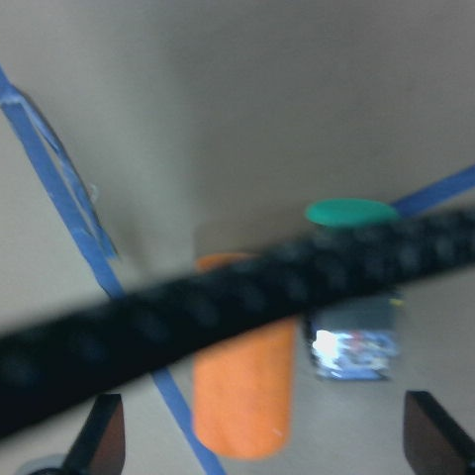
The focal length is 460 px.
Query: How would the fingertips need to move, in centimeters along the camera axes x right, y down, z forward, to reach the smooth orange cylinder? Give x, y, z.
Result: (-0.4, 0.0, 3.7)
